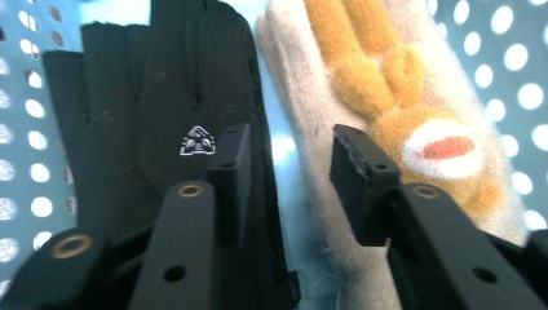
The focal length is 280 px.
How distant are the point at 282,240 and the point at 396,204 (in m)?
0.077

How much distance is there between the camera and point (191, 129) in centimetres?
11.9

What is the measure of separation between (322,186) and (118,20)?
154 millimetres

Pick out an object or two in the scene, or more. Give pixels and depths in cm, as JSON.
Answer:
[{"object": "black glove", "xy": [160, 97], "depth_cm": 12.0}, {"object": "cream glove", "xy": [362, 97], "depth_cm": 10.4}, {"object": "teal basket", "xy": [517, 78], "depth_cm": 9.9}]

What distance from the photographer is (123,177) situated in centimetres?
11.5

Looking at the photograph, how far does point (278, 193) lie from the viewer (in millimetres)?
145

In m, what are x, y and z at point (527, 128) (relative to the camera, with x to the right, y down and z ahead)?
(0.090, -0.009, 0.099)

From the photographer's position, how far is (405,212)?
2.63 inches

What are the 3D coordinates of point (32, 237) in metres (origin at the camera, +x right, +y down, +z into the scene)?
(-0.097, 0.033, 0.112)

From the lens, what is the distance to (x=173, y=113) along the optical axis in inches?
4.69

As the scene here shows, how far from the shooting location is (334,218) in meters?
0.109

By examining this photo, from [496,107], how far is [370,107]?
0.172ft

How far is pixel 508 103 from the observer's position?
104 mm

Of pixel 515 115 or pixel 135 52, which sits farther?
pixel 135 52

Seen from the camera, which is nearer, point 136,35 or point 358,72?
point 358,72

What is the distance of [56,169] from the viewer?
12.9cm

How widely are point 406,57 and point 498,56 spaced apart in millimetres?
34
